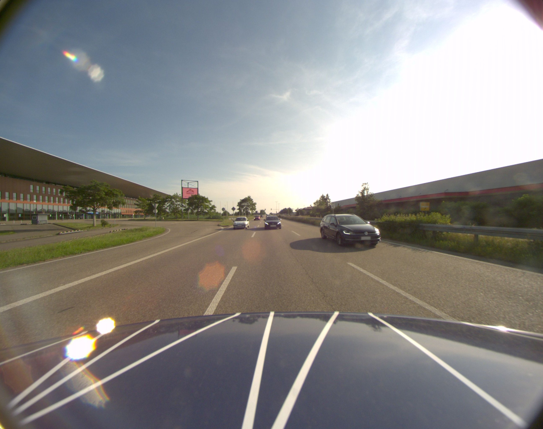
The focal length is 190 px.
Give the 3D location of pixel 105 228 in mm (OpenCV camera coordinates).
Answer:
(-25863, 1796, 29549)

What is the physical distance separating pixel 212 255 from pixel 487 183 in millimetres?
48353

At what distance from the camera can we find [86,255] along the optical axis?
372 inches

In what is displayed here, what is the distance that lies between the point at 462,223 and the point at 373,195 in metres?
31.0

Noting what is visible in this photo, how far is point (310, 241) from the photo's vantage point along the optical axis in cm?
1133

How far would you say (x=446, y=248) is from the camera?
7.30m

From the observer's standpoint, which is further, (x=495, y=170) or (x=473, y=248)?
(x=495, y=170)

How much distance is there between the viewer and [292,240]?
12188 millimetres

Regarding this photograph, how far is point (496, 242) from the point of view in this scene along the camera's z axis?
726 centimetres

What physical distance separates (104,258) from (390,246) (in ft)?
42.6

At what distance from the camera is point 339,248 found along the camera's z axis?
353 inches

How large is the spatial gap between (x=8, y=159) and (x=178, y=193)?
48461 millimetres

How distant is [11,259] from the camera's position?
28.1 feet

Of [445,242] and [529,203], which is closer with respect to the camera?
[445,242]

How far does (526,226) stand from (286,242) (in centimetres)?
3023

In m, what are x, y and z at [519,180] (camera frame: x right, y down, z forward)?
(38.01, -5.59, 29.39)

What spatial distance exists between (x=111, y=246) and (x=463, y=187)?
180 feet

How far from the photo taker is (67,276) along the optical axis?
5975mm

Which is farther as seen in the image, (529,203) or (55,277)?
(529,203)

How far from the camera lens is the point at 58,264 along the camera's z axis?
7740 millimetres

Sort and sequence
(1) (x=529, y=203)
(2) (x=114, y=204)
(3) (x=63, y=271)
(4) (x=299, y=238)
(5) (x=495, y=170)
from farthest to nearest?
(2) (x=114, y=204) → (5) (x=495, y=170) → (1) (x=529, y=203) → (4) (x=299, y=238) → (3) (x=63, y=271)

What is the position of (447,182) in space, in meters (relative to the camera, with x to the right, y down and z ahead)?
(37.72, -7.36, 41.13)

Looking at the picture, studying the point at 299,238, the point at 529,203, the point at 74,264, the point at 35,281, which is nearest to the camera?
the point at 35,281
